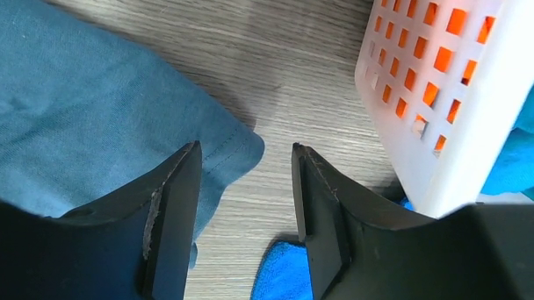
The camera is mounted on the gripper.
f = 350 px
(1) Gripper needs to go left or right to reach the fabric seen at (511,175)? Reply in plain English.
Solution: Relative to the end effector, the fabric seen at (511,175) falls on the right.
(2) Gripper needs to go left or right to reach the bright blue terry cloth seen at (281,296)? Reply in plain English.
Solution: Relative to the end effector, the bright blue terry cloth seen at (281,296) falls on the right.
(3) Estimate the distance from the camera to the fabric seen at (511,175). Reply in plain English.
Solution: From the lens, the fabric seen at (511,175) is about 111 mm away.
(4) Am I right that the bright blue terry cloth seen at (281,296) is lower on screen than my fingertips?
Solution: Yes.
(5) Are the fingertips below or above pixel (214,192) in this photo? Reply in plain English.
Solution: In the photo, the fingertips are above pixel (214,192).
